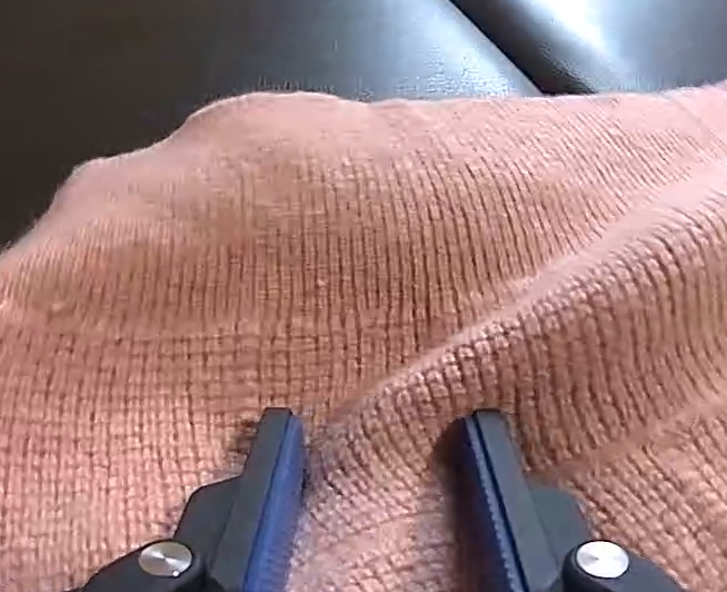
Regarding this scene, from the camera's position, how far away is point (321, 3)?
263 mm

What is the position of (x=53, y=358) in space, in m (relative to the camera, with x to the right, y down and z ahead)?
(-0.057, 0.012, 0.117)

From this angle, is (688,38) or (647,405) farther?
(688,38)

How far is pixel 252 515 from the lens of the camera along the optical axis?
9.0 centimetres

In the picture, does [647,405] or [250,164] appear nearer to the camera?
[647,405]

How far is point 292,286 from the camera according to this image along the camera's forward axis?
13.4 centimetres

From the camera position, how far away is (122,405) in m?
0.117

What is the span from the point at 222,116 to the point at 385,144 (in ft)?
0.131

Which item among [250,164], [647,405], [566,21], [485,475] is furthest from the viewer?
[566,21]

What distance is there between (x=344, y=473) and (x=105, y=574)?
0.164 feet

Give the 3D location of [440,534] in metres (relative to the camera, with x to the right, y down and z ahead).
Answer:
(0.012, 0.039, 0.107)

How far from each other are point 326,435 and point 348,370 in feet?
0.046

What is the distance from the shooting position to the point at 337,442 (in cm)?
11.9

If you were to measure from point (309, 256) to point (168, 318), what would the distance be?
0.100 feet

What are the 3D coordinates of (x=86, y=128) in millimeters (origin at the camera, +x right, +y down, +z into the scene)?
(-89, -52, 202)

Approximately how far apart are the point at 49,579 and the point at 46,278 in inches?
2.24

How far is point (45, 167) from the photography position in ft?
0.621

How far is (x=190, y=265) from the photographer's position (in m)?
0.131

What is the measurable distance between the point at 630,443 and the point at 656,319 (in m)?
0.024

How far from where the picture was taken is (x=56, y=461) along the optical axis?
0.108 m

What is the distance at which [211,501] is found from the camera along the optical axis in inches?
3.78

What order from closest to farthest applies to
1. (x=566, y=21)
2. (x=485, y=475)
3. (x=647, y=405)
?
(x=485, y=475), (x=647, y=405), (x=566, y=21)

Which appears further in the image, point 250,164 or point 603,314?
point 250,164
